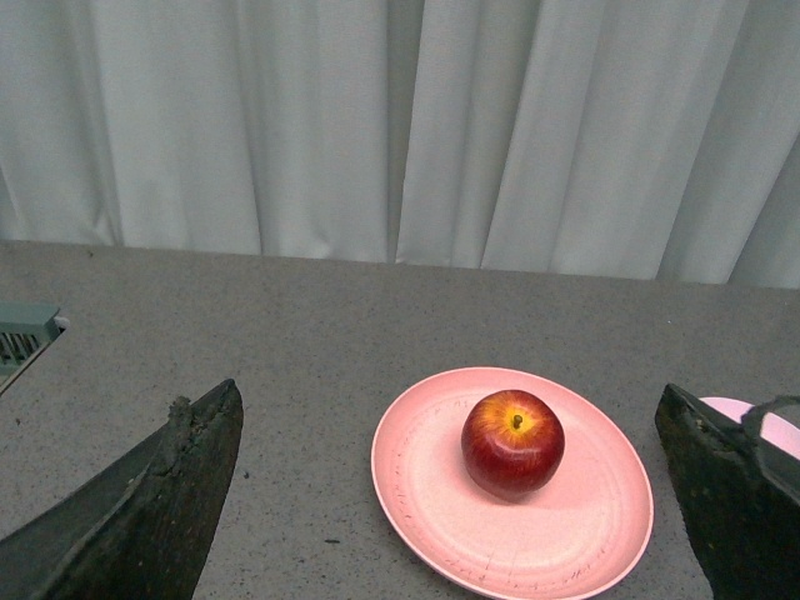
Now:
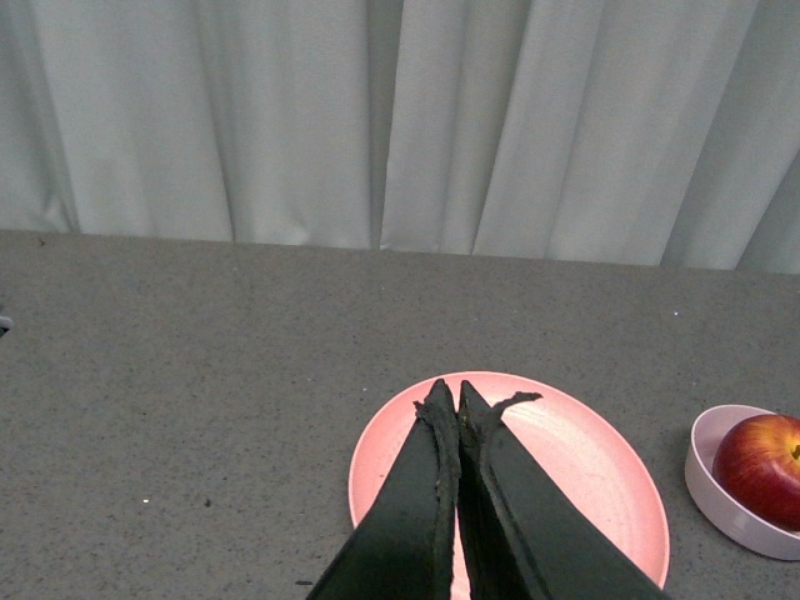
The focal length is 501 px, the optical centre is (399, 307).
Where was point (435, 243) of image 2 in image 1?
[447, 257]
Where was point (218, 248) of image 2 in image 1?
[248, 260]
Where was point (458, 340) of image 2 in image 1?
[467, 343]
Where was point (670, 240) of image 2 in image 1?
[665, 256]
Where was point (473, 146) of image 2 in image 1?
[481, 169]
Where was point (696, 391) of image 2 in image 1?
[686, 390]
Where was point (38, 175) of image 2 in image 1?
[89, 194]
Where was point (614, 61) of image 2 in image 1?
[608, 94]
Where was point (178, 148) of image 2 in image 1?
[216, 169]
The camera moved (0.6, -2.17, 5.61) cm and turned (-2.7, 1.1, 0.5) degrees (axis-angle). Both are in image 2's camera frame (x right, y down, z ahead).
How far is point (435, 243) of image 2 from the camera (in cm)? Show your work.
In image 1: (447, 257)
Lens distortion: small
Corrected for the turn = (447, 257) rotated by (2.7, -1.1, -0.5) degrees = (437, 233)
Disparity in y = 233 - 243 = -10 px
Pixels from centre = 233 - 307 = -74 px
Depth = (focal length * move down - pixels from centre * move ahead) / disparity = (501 * (-2.17) - (-74) * 5.61) / (-10) = (-1087.17 - (-415.14)) / (-10) = -672.03 / (-10) = 67.2 cm
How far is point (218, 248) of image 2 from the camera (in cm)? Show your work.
In image 1: (248, 260)
Lens distortion: small
Corrected for the turn = (248, 260) rotated by (2.7, -1.1, -0.5) degrees = (236, 237)
Disparity in x = 236 - 218 = 18 px
Pixels from centre = 236 - 399 = -163 px
Depth = (focal length * move right - pixels from centre * move ahead) / disparity = (501 * 0.6 - (-163) * 5.61) / 18 = (300.6 - (-914.43)) / 18 = 1215.03 / 18 = 67.5 cm
